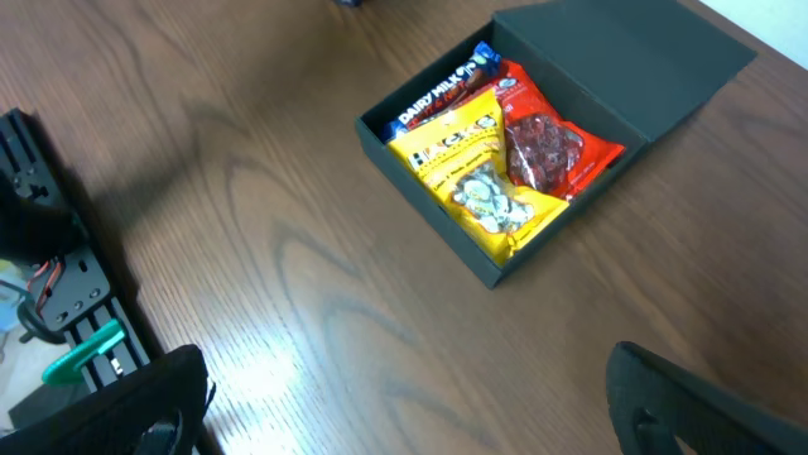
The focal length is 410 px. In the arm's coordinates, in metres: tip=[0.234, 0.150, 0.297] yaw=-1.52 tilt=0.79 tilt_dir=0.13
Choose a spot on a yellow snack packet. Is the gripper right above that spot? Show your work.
Yellow snack packet: at (450, 151)
Spot straight below the gripper: (427, 380)
Error right in the image ≈ 0.026 m
Error up in the image ≈ 0.196 m
Image right, in the arm's axes = (cos(yaw), sin(yaw)) = (cos(-1.52), sin(-1.52)) = (0.051, -0.999)
Image up, in the arm's axes = (-sin(yaw), cos(yaw)) = (0.999, 0.051)
Move = error right × image right + error up × image up = 0.026 × (0.051, -0.999) + 0.196 × (0.999, 0.051) = (0.197, -0.016) m
Goal = tip + move = (0.234, 0.150) + (0.197, -0.016) = (0.431, 0.134) m
Distance to move = √(0.197² + (-0.016)²) = 0.198 m
Lined up (within 0.02 m)? 0.198 ≥ 0.02, so no
